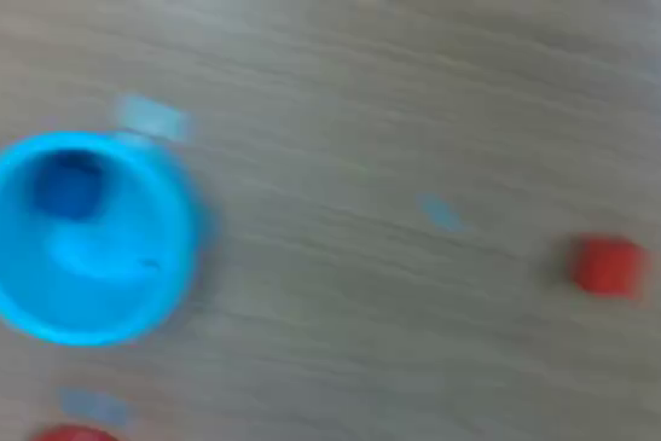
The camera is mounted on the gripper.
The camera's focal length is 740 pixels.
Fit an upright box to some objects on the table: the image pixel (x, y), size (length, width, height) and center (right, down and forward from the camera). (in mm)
1. red cube: [609, 266], [30, 28, 26], [143, 22, 395] mm

